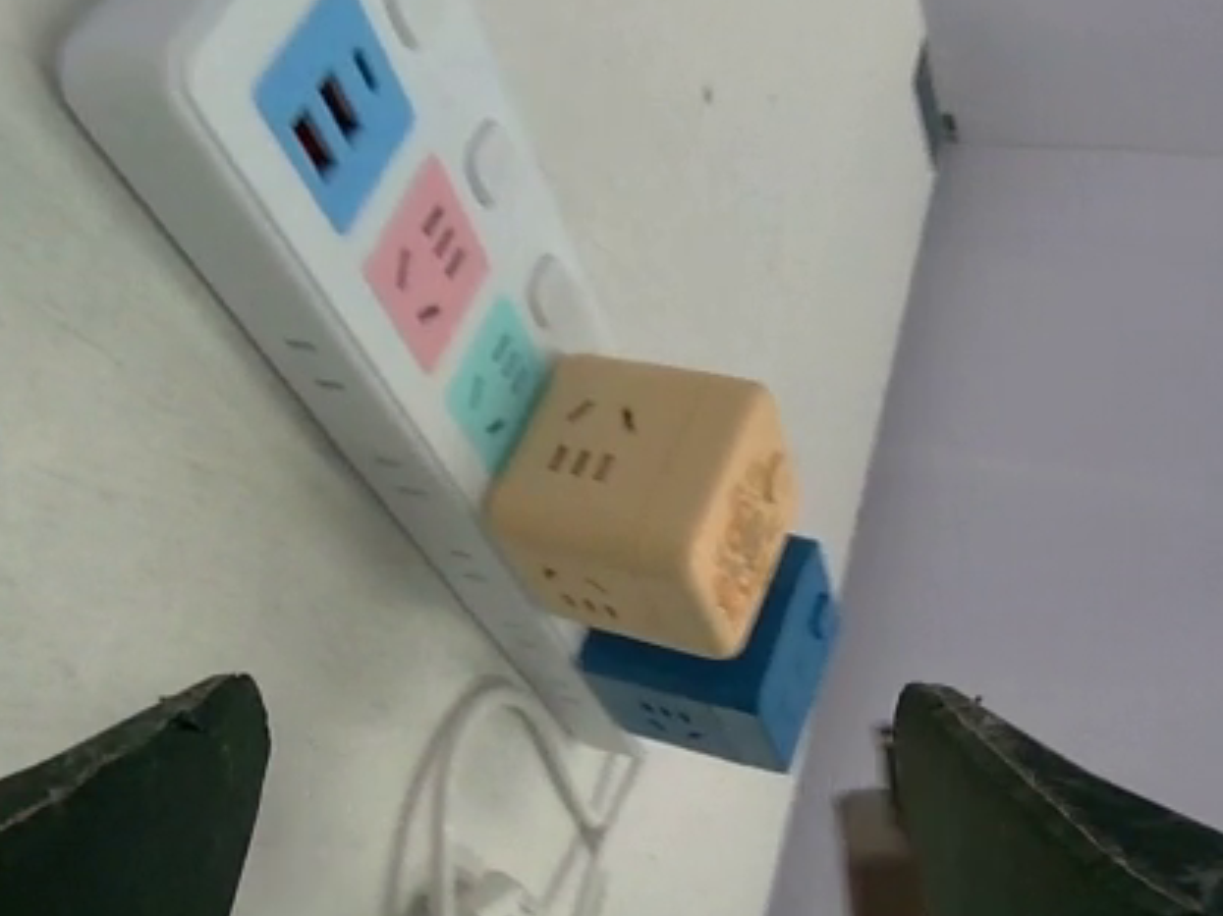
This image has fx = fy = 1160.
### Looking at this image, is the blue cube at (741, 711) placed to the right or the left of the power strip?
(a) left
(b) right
b

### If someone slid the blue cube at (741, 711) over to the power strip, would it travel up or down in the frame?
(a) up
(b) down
a

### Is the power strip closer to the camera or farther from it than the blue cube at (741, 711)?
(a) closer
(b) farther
a

